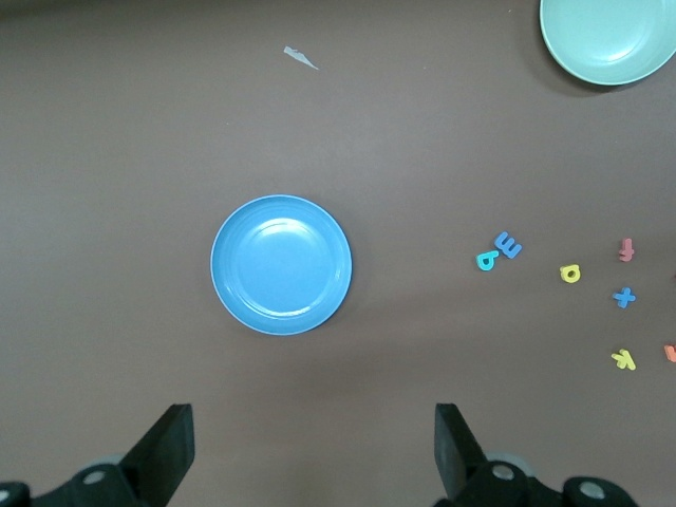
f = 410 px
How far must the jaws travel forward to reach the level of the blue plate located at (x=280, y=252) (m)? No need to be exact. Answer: around 0.43 m
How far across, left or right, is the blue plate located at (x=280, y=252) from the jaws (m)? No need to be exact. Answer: 0.08 m to the left
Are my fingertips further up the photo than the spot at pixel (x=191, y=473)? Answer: yes
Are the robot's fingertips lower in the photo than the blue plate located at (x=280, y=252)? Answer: yes
